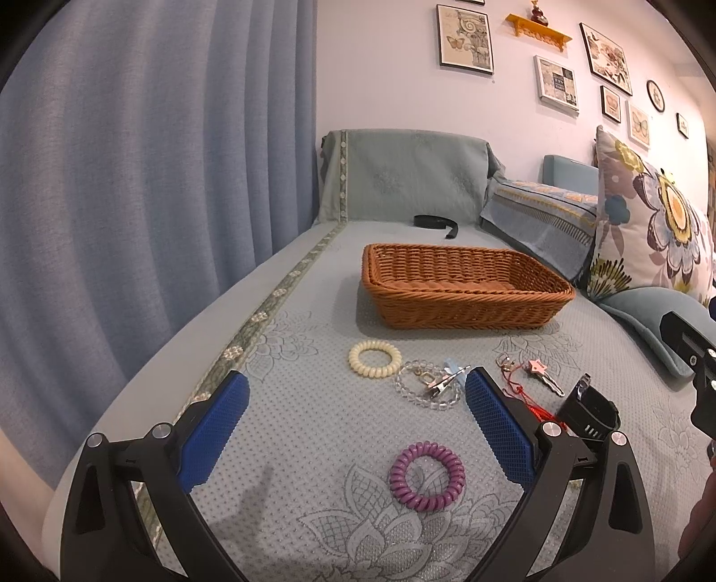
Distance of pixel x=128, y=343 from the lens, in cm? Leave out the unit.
33.0
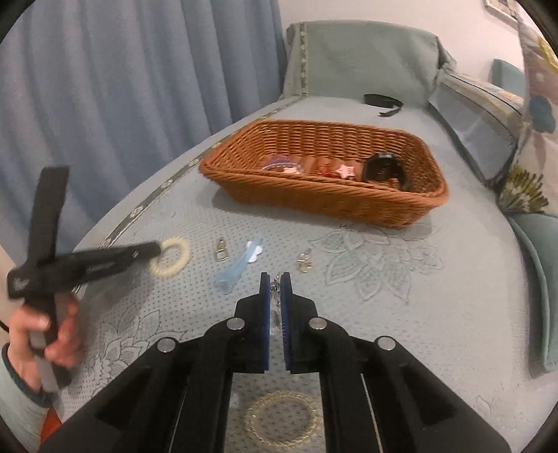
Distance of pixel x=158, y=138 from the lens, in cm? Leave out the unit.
51.6
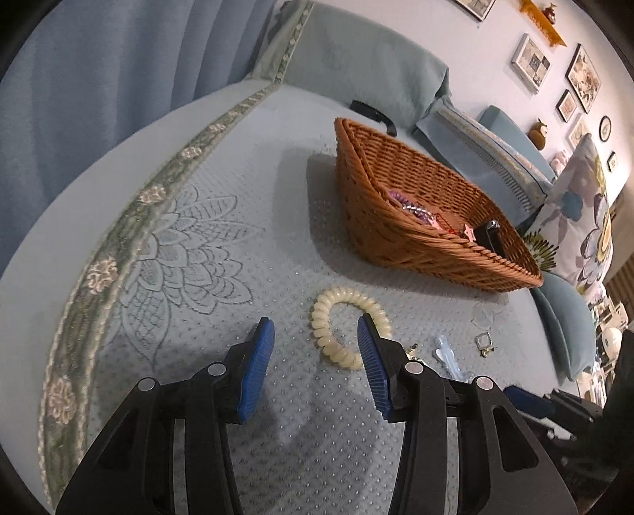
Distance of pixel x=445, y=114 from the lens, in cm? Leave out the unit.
78.2
